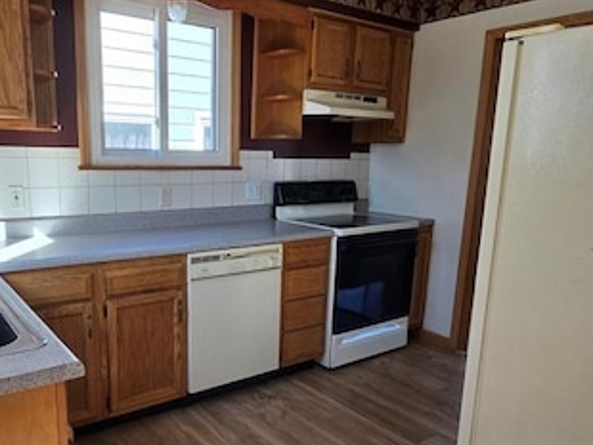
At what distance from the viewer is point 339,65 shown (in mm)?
3430

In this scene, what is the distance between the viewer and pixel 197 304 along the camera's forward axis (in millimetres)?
2542

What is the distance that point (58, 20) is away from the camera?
2.45 m

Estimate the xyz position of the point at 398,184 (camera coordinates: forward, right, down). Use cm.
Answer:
(402, 75, -27)

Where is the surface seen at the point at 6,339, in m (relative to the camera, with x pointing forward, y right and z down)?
(1.32, -0.83, 0.34)

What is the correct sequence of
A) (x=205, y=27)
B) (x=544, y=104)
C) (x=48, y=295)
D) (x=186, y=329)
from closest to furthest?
(x=544, y=104), (x=48, y=295), (x=186, y=329), (x=205, y=27)

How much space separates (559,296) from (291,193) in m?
2.21

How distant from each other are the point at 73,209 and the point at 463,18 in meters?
2.84

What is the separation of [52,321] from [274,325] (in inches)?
49.5

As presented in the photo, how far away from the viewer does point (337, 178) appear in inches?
155

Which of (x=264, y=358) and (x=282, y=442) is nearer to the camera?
(x=282, y=442)

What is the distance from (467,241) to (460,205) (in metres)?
0.26

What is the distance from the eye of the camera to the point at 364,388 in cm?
298

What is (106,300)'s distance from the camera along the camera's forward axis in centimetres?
222

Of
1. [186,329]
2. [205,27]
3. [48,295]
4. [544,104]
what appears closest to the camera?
[544,104]

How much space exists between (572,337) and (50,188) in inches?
91.5

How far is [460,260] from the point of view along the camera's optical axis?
3.65 metres

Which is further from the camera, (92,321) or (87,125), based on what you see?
(87,125)

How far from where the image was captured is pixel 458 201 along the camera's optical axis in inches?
145

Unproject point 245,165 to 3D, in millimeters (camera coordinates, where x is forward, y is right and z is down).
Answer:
(3311, -354, -362)

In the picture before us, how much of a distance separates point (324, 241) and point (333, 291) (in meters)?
0.32

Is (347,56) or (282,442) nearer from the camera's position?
(282,442)

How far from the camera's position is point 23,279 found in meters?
1.94
